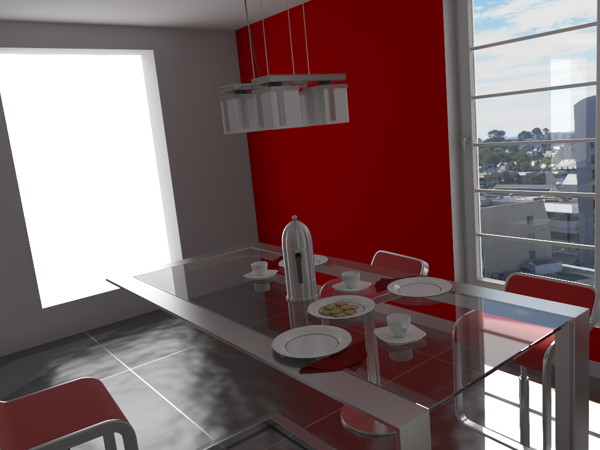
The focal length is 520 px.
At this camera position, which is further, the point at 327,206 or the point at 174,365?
the point at 327,206

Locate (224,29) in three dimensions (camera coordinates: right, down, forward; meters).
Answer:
(-0.75, -1.93, 5.14)

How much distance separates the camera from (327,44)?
4.24m

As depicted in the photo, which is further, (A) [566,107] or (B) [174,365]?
(B) [174,365]

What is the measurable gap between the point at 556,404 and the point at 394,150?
2642 millimetres

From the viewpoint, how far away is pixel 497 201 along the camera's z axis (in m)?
3.44

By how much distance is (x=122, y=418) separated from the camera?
1.66 m

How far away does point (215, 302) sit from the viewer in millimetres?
1830

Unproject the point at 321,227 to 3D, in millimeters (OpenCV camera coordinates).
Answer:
(200, 19, 4738)

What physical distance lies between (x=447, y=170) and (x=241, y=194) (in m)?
2.49

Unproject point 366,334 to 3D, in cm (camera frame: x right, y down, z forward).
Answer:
(18, 30, 143)

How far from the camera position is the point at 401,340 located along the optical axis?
4.38 feet

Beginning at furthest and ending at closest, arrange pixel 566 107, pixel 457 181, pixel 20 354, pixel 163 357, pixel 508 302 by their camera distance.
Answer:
1. pixel 20 354
2. pixel 163 357
3. pixel 457 181
4. pixel 566 107
5. pixel 508 302

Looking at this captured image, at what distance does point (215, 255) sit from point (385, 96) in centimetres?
202

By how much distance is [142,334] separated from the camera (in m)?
4.38

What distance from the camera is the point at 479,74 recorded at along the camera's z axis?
11.1 ft

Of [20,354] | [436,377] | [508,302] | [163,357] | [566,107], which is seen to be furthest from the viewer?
[20,354]

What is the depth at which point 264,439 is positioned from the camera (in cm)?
271

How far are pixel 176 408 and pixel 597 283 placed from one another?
2587mm

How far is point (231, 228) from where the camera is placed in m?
5.41

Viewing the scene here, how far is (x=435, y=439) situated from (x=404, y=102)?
227 centimetres

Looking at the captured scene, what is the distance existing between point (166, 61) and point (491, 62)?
2937 mm

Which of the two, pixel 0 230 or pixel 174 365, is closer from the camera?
pixel 174 365
